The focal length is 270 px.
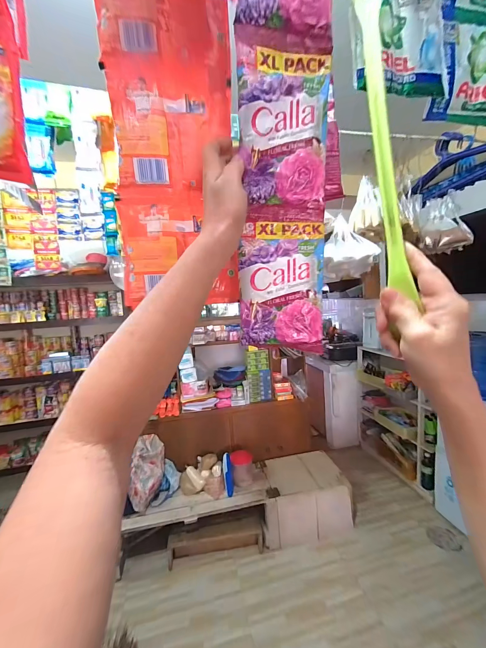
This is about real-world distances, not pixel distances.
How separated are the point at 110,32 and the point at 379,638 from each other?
199.1 centimetres

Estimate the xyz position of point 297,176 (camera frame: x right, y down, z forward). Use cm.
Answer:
(6.9, -18.4, 33.5)

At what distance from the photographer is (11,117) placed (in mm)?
263

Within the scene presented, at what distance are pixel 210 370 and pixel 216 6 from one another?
2.125 m

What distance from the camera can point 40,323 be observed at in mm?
1816

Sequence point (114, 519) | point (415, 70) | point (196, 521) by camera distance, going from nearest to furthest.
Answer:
1. point (114, 519)
2. point (415, 70)
3. point (196, 521)

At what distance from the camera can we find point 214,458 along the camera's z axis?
1.744 m

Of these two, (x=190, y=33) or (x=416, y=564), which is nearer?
(x=190, y=33)

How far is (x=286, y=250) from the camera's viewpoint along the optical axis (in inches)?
13.78

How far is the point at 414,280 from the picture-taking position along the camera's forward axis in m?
0.259

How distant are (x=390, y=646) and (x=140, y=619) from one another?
3.824ft

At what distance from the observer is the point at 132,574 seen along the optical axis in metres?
1.530

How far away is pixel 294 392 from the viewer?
6.301 ft

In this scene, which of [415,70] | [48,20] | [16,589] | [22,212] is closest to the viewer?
[16,589]

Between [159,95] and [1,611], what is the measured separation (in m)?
0.449

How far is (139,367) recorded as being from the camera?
0.223 m

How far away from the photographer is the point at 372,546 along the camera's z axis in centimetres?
155.0

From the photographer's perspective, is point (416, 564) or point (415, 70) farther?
point (416, 564)

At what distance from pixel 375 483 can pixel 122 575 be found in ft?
5.958

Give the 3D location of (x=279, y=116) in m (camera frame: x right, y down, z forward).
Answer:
(0.044, -0.248, 0.320)

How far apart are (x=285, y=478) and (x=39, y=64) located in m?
2.167

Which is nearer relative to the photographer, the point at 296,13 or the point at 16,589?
the point at 16,589

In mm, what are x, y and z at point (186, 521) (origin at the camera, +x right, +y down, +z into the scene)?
(-317, 1107, 1501)
